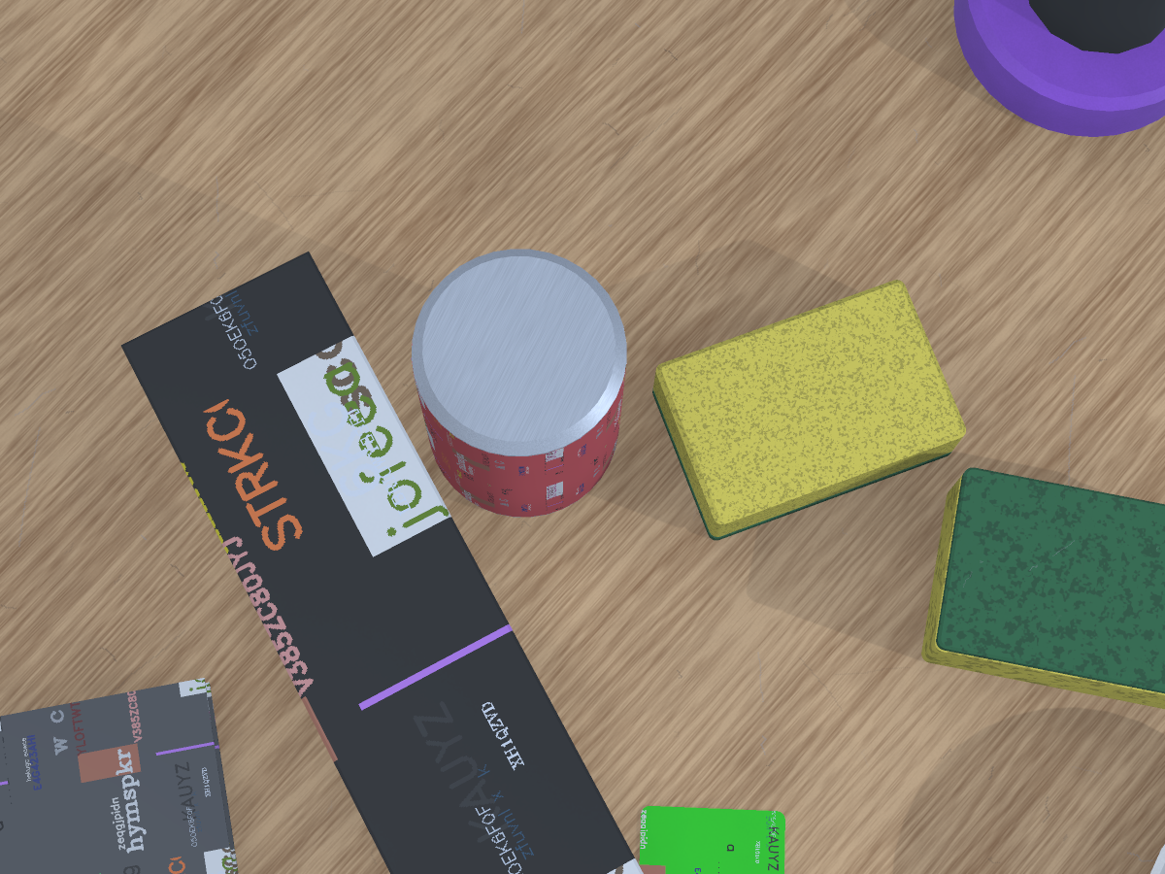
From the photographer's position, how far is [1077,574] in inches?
31.34

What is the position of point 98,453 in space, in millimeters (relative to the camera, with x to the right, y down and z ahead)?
(-188, 7, 844)

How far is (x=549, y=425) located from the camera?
2.411ft

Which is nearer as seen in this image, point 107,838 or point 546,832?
point 546,832

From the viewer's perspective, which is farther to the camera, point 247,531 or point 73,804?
point 73,804

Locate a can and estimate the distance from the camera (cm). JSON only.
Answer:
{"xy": [520, 381], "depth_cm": 73.8}

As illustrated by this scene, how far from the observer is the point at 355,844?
2.654ft

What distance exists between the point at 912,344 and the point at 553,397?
16.1 centimetres

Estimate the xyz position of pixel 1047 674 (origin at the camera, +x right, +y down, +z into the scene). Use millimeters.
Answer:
(171, 87, 800)

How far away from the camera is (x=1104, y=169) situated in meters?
0.877

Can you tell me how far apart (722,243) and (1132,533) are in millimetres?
197

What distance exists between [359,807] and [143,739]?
275 millimetres

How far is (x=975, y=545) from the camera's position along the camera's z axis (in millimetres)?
798

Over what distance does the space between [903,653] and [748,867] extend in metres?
0.101

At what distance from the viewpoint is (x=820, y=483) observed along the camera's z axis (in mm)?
810

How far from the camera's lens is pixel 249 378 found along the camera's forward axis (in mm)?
578

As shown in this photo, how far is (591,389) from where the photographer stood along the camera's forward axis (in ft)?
2.421

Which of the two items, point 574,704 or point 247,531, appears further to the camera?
point 574,704
